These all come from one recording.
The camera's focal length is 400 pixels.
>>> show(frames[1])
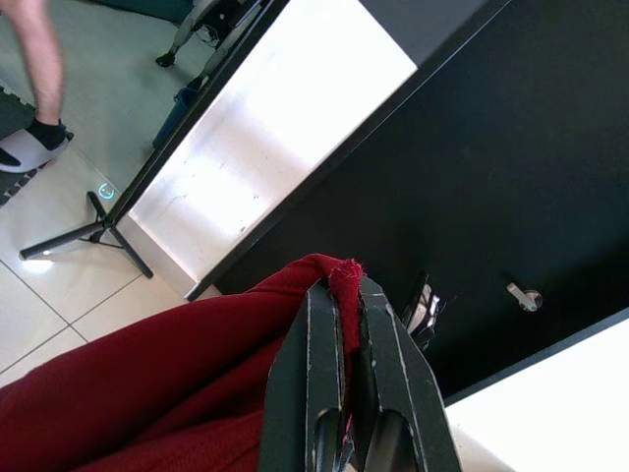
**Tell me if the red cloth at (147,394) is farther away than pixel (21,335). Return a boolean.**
false

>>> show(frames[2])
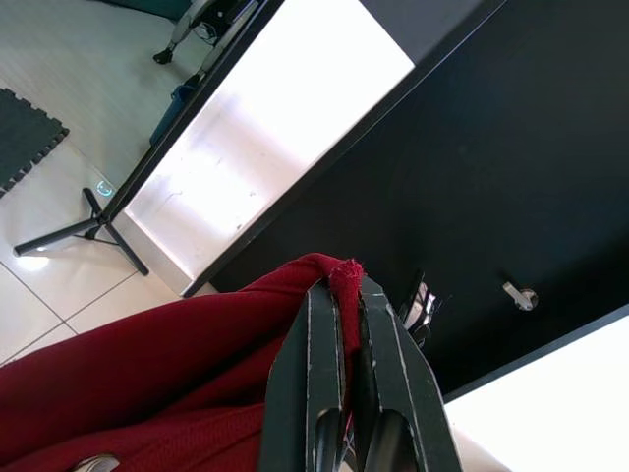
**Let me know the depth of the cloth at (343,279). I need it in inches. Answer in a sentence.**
The depth is 3.6 inches.

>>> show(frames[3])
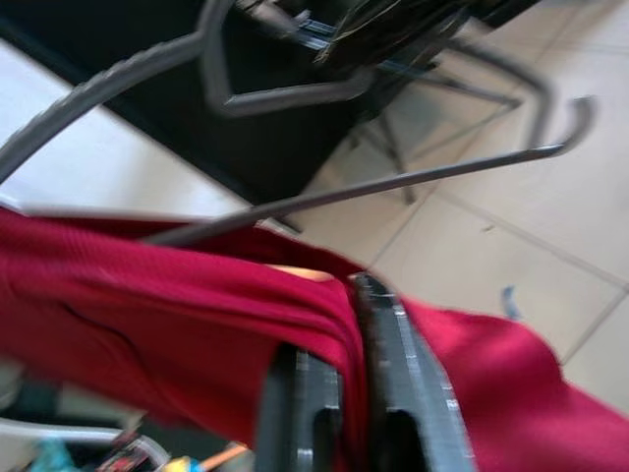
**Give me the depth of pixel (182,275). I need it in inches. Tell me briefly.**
Roughly 3.2 inches from the viewpoint.

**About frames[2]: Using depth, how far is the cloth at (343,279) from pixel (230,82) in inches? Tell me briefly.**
About 38.8 inches.

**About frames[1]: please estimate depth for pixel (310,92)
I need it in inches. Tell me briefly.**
37.8 inches.

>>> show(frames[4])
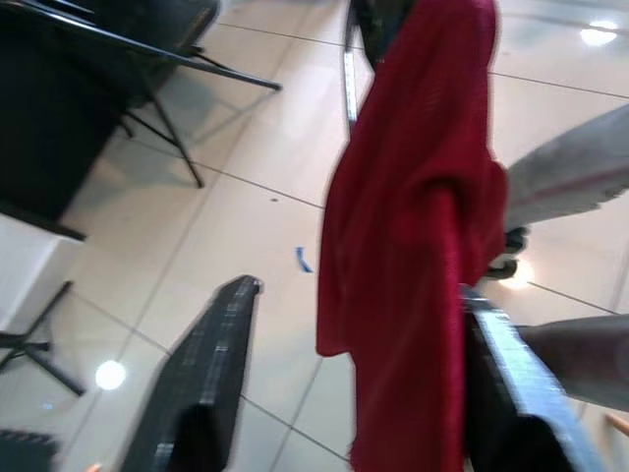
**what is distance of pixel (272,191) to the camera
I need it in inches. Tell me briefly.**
Depth: 43.4 inches.

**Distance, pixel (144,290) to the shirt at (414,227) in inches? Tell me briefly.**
Just about 43.6 inches.

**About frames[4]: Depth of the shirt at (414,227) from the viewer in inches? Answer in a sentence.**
It's roughly 3.4 inches from the lens.

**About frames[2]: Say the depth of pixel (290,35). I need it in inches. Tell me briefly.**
36.3 inches.

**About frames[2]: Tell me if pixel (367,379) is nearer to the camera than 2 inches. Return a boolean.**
false

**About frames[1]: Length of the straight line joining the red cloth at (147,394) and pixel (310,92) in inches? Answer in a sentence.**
It comes to 36.6 inches.

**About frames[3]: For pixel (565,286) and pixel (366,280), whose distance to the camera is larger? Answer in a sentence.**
The farther one is pixel (565,286).

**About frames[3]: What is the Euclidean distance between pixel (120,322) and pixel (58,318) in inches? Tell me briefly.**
Approximately 0.6 inches.

